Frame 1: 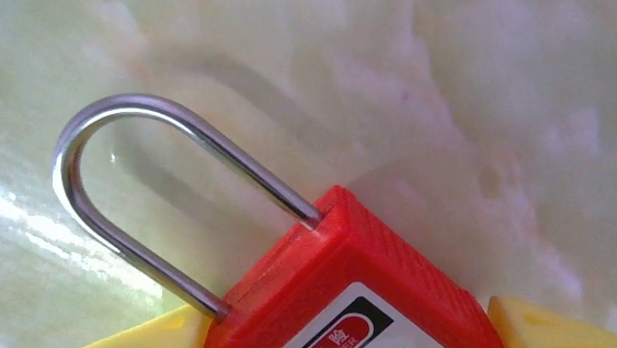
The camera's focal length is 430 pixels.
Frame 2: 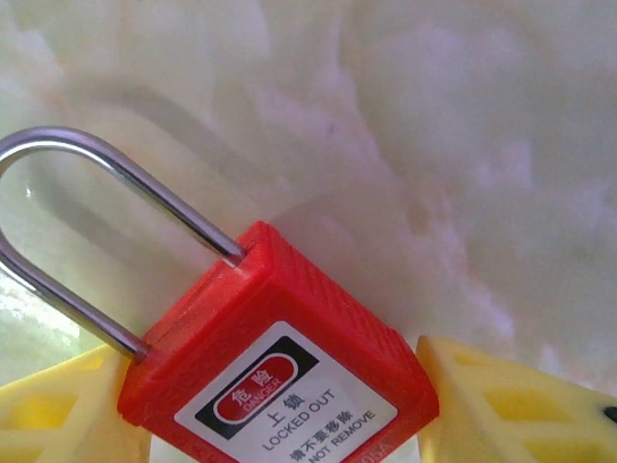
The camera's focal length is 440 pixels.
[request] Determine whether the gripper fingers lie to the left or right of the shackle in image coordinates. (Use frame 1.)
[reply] right
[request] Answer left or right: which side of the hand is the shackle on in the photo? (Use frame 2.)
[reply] left
